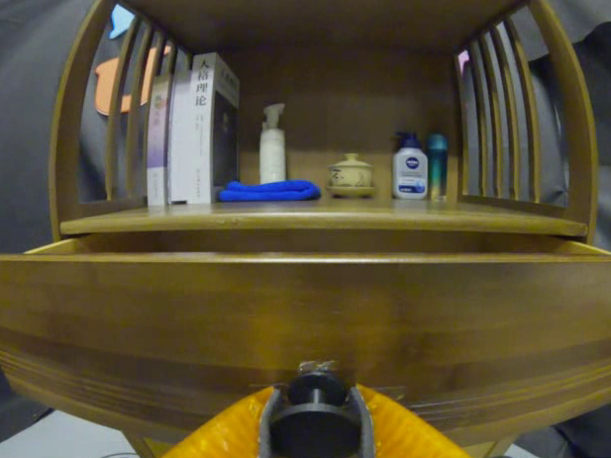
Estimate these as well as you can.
> Tell me the distance from the camera to the folded blue cloth @ column 270, row 191.
about 45.3 cm
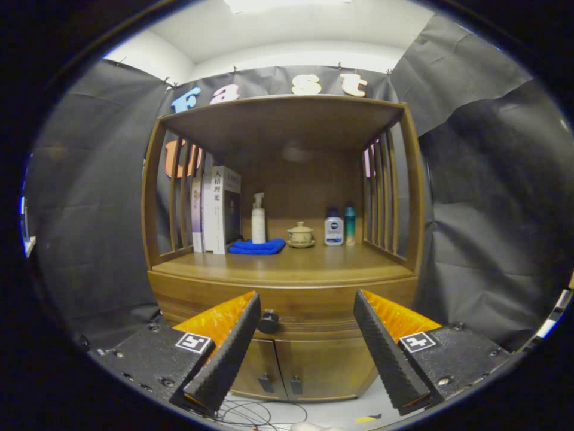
> Tell me the distance from the camera to the closed wooden drawer @ column 286, row 305.
about 29.3 cm
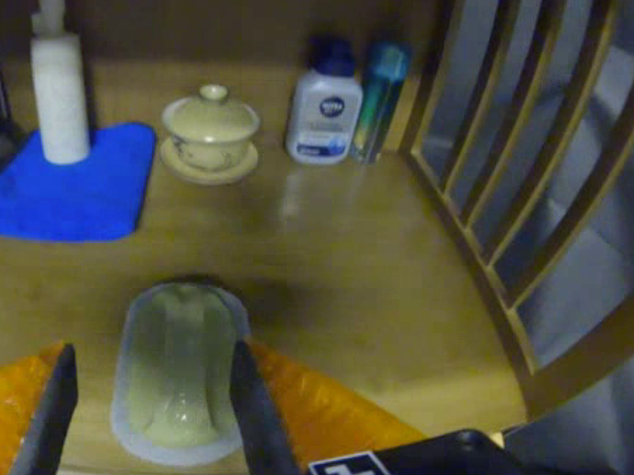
> Tell me the distance from the camera to pixel column 425, row 387.
about 28.6 cm
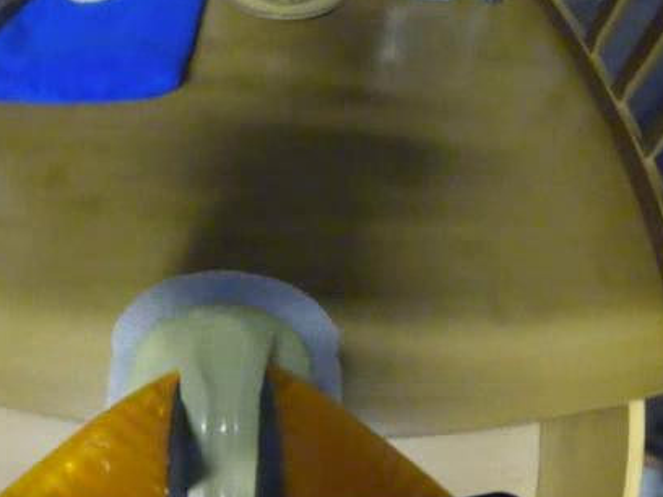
> Tell me the distance from the camera to the wooden countertop @ column 85, row 228.
about 23.5 cm
